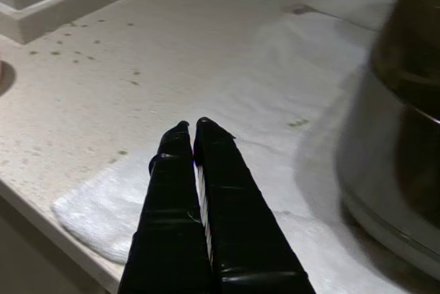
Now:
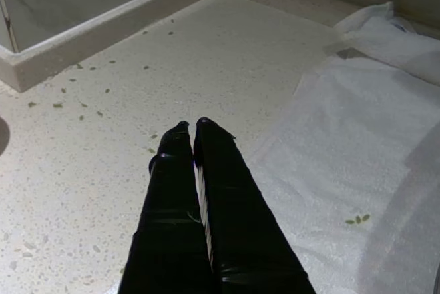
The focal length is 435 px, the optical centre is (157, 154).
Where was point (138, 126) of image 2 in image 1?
[124, 66]
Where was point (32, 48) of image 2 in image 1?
[33, 6]
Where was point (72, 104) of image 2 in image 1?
[67, 52]
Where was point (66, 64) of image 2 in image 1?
[61, 22]
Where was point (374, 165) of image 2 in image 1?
[315, 88]
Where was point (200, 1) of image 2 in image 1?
out of view
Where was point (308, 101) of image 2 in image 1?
[265, 44]
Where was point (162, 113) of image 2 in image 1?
[143, 57]
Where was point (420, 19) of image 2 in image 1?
out of view
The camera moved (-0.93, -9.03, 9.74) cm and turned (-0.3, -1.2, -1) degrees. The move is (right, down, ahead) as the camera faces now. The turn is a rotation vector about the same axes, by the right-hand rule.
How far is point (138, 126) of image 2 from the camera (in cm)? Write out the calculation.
In image 1: (124, 66)
Lens distortion: small
Corrected for the turn = (124, 66) rotated by (0.3, 1.2, 1) degrees = (135, 63)
Disparity in y = 63 - 126 = -63 px
Pixels from centre = 63 - 154 = -91 px
Depth = (focal length × move down - pixels from centre × move ahead) / disparity = (435 × (-9.03) - (-91) × 9.74) / (-63) = (-3928.05 - (-886.34)) / (-63) = -3041.71 / (-63) = 48.3 cm
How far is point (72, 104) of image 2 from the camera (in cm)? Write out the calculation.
In image 1: (67, 52)
Lens distortion: small
Corrected for the turn = (67, 52) rotated by (0.3, 1.2, 1) degrees = (78, 49)
Disparity in y = 49 - 104 = -55 px
Pixels from centre = 49 - 154 = -105 px
Depth = (focal length × move down - pixels from centre × move ahead) / disparity = (435 × (-9.03) - (-105) × 9.74) / (-55) = (-3928.05 - (-1022.7)) / (-55) = -2905.35 / (-55) = 52.8 cm
